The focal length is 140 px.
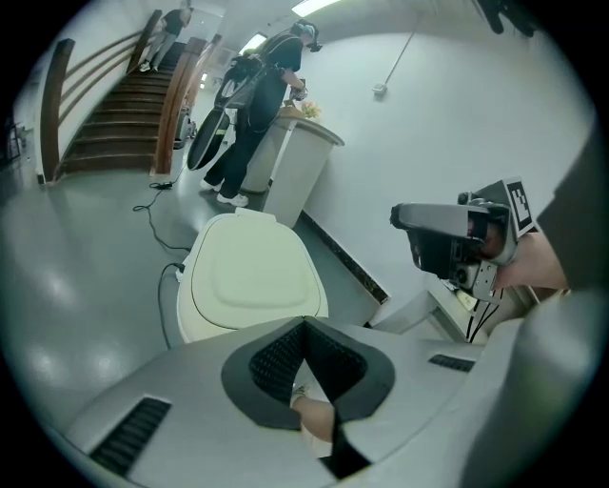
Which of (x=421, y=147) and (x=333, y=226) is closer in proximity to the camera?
(x=421, y=147)

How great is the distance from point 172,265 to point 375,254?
3.950ft

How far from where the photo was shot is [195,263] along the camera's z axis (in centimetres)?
16.7

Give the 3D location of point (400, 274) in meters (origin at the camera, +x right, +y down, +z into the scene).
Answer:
(0.633, 0.207, 0.849)

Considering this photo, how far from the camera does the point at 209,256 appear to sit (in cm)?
18.5

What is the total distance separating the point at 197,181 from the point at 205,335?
64.62 inches

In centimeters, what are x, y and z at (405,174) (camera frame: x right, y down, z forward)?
(64.7, -44.0, 76.5)

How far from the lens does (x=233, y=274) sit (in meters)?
0.18

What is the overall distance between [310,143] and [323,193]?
52.7 cm

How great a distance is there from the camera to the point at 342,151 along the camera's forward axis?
1086 millimetres

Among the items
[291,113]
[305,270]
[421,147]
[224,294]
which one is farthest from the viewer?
[291,113]

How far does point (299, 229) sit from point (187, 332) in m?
1.22

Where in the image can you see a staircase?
(113,125)

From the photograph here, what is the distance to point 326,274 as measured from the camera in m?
0.99

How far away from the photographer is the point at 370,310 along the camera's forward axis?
0.88m

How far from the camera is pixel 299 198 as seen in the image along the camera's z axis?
40.37 inches

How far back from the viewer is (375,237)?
38.07 inches

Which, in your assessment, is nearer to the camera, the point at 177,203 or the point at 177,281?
the point at 177,281
